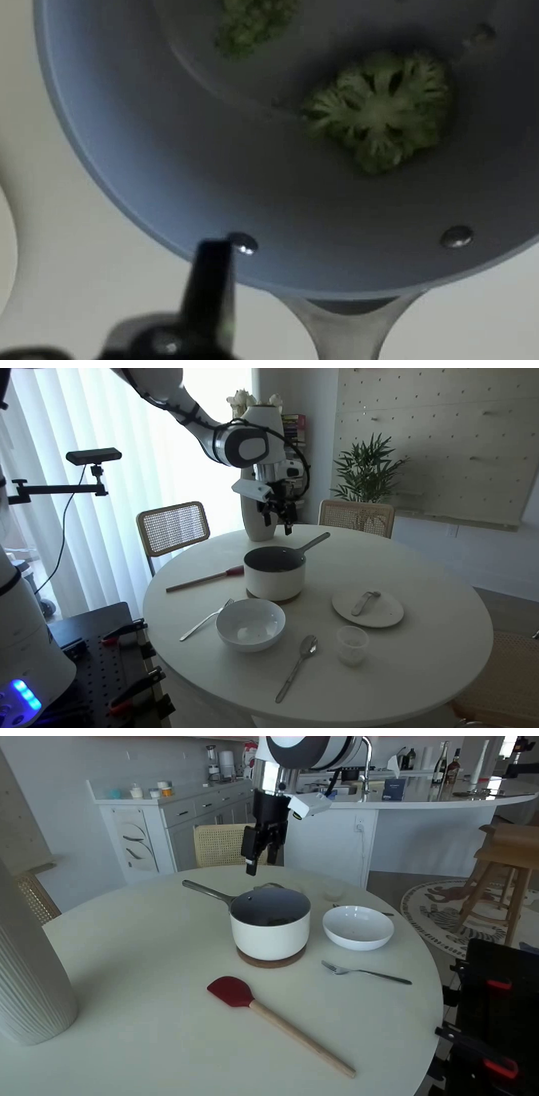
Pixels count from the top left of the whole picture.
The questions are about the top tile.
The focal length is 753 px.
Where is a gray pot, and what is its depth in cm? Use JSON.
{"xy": [349, 213], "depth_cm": 32.1}
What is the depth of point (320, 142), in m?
0.349
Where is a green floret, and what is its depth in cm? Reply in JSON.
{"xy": [382, 112], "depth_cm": 32.9}
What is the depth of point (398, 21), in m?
0.340
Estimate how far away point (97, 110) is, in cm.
25.9
